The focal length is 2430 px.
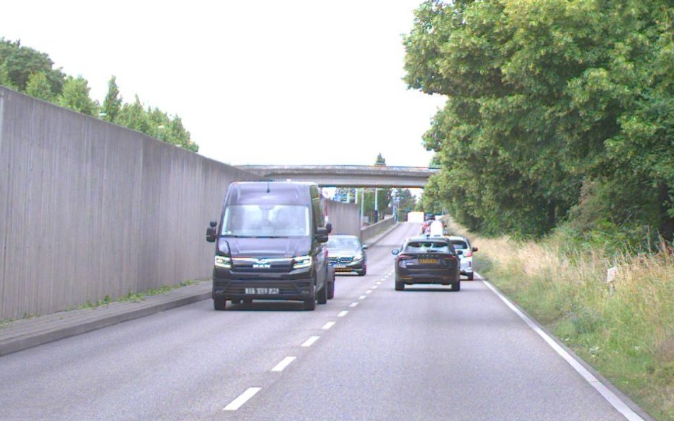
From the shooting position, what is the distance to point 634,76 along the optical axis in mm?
40123

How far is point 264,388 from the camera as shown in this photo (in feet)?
78.3

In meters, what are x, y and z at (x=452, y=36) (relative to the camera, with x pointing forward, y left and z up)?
(43.49, -2.06, 3.10)

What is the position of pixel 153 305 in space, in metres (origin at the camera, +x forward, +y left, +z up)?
(43.62, 3.27, -1.69)

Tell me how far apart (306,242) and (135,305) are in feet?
20.1

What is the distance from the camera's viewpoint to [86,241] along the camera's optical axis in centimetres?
3985

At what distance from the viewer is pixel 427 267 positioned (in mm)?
64749

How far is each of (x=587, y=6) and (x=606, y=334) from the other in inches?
298

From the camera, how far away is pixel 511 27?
4155 centimetres

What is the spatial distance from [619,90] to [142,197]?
1045cm

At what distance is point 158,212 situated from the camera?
159ft

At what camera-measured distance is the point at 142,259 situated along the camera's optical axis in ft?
152

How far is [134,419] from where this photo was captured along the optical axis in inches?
782

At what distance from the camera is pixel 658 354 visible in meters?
29.3

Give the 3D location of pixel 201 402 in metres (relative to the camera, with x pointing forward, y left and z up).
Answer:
(21.63, 1.20, -1.70)
